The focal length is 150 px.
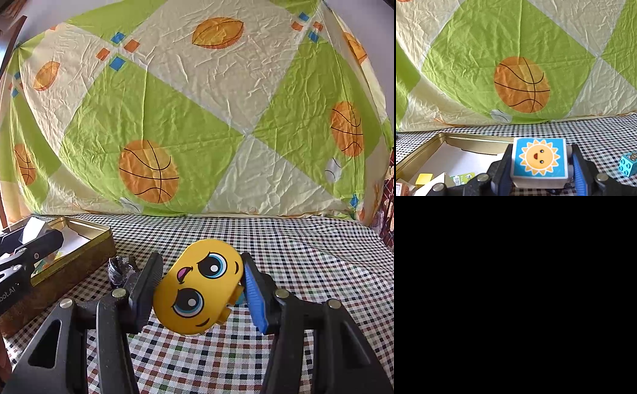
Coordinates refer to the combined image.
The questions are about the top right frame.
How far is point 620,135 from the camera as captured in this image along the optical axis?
339 millimetres

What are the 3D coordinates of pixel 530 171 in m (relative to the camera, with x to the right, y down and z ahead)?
(0.008, 0.047, 0.089)

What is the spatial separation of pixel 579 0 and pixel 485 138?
468mm

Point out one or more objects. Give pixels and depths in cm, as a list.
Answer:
- patterned sheet (522, 38): 39.3 cm
- small teal brick (631, 162): 18.4 cm
- gold tin (421, 151): 26.0 cm
- yellow cube (424, 180): 18.9 cm

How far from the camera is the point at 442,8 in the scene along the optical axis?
356mm

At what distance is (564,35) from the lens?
39.7 centimetres

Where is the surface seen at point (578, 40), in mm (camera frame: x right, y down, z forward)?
(176, -175, 401)

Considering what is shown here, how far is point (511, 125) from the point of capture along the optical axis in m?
0.477

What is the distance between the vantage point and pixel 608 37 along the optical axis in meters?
0.401

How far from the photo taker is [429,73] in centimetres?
40.5

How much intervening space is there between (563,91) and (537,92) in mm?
79

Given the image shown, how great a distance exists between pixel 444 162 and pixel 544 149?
0.862 ft

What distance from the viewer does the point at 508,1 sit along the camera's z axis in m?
0.369

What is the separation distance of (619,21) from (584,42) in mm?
179

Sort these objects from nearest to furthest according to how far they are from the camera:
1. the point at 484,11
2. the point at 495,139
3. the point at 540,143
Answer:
the point at 540,143
the point at 495,139
the point at 484,11

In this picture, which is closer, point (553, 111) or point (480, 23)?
point (480, 23)

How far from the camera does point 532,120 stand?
456 mm
